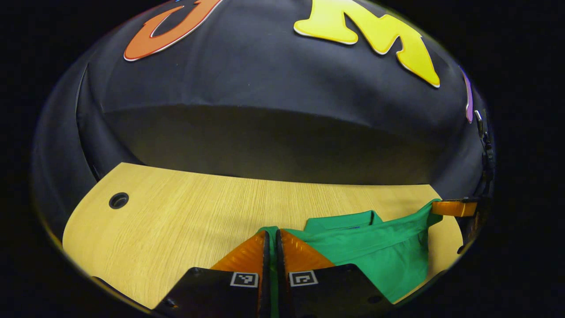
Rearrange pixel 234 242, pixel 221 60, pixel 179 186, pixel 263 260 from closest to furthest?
1. pixel 263 260
2. pixel 221 60
3. pixel 234 242
4. pixel 179 186

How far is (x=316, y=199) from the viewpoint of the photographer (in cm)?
24.7

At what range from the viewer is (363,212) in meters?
0.213

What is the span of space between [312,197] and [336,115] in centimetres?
16.6

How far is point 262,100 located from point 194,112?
0.347 ft

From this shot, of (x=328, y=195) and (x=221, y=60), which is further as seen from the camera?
(x=328, y=195)

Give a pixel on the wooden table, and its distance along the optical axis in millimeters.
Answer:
(186, 212), 189 millimeters

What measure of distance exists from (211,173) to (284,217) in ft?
0.563

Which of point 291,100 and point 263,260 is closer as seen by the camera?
point 263,260

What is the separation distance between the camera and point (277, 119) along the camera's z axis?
0.588 feet

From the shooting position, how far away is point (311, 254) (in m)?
0.091

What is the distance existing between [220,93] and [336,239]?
0.281 metres

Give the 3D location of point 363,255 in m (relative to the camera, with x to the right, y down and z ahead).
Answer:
(0.121, 0.160, 0.138)

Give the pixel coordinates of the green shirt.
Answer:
(379, 256)

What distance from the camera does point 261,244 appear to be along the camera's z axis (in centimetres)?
10.5

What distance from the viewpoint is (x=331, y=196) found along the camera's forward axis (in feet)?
0.832

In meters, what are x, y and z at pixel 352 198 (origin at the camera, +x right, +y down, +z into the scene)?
(0.143, 0.086, 0.250)

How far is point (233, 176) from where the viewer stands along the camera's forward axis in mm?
266

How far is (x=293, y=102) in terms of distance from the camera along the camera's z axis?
6.30 inches
